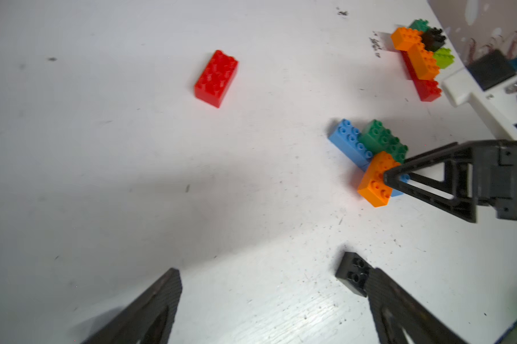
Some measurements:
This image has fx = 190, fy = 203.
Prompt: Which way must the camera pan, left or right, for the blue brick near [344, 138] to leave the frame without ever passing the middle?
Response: left

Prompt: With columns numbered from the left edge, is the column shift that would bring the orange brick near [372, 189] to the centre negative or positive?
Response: negative

